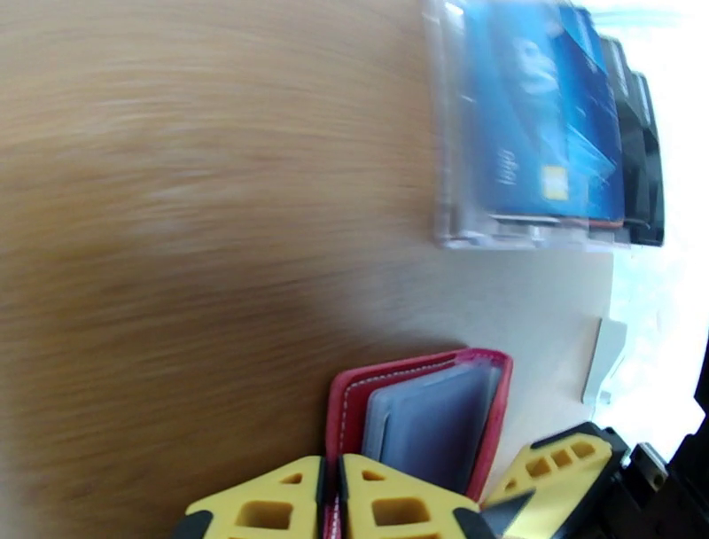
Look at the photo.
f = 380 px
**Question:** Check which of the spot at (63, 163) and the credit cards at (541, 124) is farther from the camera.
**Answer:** credit cards at (541, 124)

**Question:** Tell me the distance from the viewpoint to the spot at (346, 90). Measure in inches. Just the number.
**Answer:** 3.3

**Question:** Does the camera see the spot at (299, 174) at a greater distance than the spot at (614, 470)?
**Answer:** no

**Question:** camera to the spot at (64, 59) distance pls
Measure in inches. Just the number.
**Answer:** 1.6

